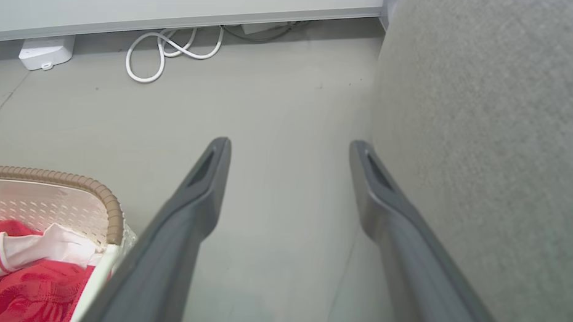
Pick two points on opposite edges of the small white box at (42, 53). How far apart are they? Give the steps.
Real size ~ 10.3 cm
Edges: (18, 56), (71, 51)
Size in the image = sqrt((71 - 18)**2 + (56 - 51)**2) = 53 px
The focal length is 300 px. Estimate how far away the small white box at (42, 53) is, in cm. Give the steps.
Depth = focal length * real size / size in the image = 300 * 10.3 / 53 = 58.3 cm
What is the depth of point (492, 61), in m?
0.135
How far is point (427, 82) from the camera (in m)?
0.188
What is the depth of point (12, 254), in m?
0.303
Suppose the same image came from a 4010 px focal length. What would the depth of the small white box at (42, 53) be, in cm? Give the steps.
Depth = focal length * real size / size in the image = 4010 * 10.3 / 53 = 779.3 cm
